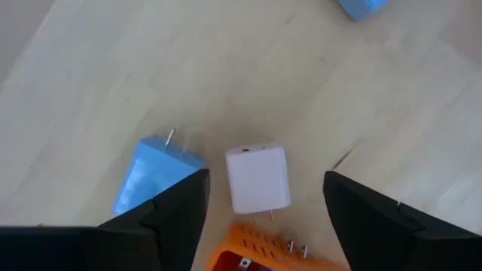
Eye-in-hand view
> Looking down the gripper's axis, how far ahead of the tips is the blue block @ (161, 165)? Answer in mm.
48 mm
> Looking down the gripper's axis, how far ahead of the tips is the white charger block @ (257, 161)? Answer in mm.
52 mm
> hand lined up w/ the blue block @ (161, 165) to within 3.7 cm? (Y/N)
N
